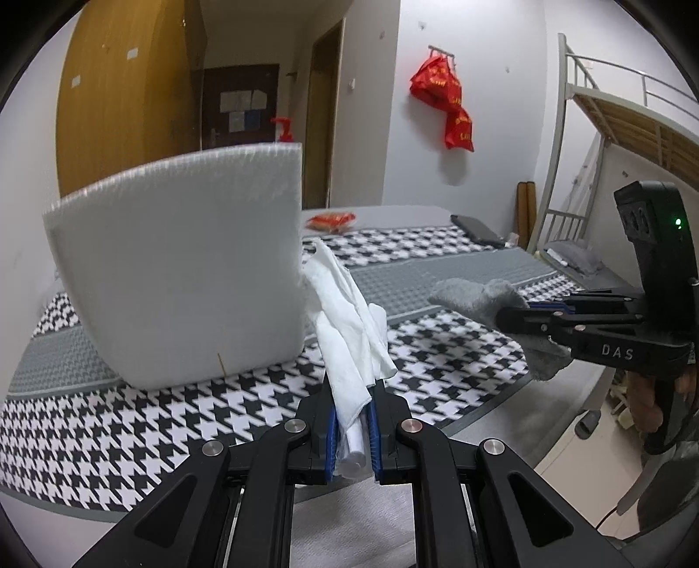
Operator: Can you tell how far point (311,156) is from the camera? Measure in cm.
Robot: 252.4 cm
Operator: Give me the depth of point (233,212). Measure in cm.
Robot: 13.1 cm
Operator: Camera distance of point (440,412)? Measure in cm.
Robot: 18.3 cm
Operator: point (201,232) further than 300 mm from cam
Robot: no
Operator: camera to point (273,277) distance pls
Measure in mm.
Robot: 165 mm
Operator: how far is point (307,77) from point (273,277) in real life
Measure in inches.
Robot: 120.2 in
